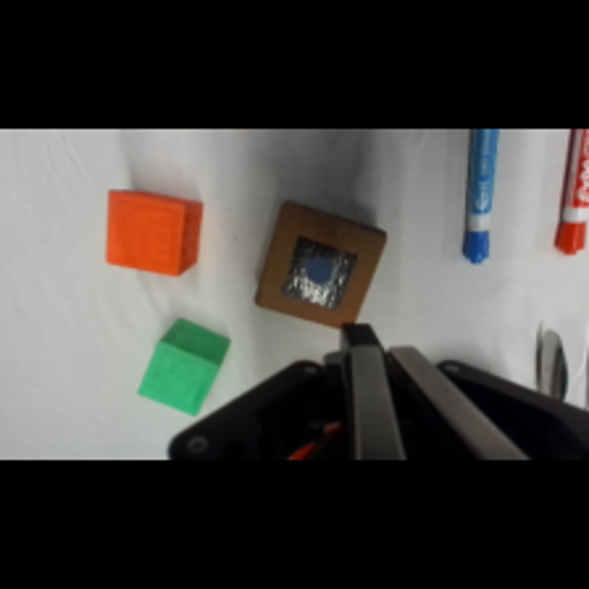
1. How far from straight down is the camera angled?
Roughly 16 deg.
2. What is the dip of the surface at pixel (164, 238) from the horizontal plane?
Roughly 2 deg.
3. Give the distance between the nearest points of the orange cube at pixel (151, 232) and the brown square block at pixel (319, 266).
Roughly 5.9 cm.
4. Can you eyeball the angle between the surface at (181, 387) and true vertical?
Roughly 88 deg.
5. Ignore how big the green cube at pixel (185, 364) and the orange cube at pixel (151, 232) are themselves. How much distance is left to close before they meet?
Roughly 5.5 cm.
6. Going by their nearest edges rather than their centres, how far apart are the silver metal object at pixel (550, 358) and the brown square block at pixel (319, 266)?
Roughly 19.8 cm.
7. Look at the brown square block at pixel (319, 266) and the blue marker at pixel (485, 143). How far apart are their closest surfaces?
Roughly 8.1 cm.
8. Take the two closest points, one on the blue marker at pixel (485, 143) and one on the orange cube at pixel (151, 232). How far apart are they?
Roughly 22.9 cm.
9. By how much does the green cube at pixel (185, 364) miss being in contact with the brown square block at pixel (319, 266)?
Roughly 5.9 cm.
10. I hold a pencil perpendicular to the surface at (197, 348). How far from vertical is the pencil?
Roughly 87 deg.
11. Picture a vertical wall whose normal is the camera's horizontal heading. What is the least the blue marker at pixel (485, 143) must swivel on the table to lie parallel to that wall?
Roughly 86 deg.
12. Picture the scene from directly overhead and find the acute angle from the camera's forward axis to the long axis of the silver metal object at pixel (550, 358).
Roughly 8 deg.
